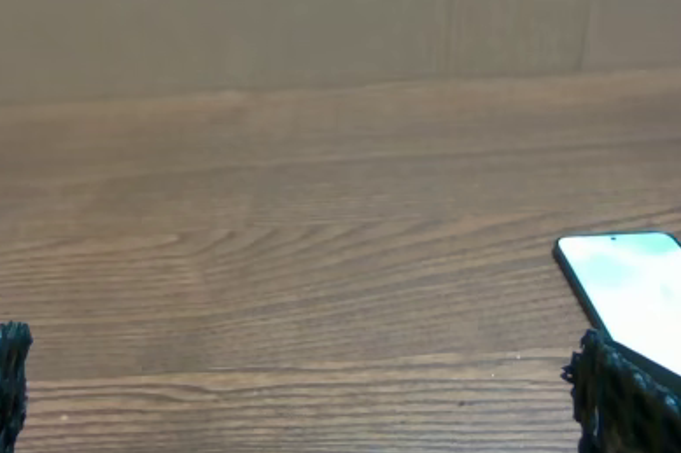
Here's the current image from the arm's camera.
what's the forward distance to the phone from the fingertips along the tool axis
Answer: 17.8 cm
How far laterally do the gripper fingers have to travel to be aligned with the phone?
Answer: right: 19.1 cm
